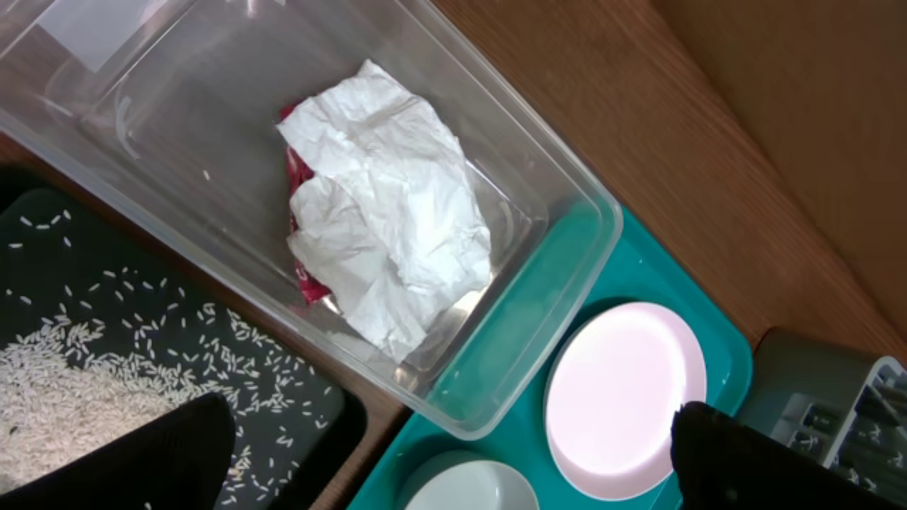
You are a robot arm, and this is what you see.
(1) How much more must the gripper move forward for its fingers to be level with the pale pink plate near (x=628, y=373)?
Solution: Estimated 27.9 centimetres.
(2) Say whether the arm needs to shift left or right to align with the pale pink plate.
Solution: Right!
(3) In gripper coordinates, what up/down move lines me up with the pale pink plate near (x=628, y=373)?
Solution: Go 22.5 centimetres down.
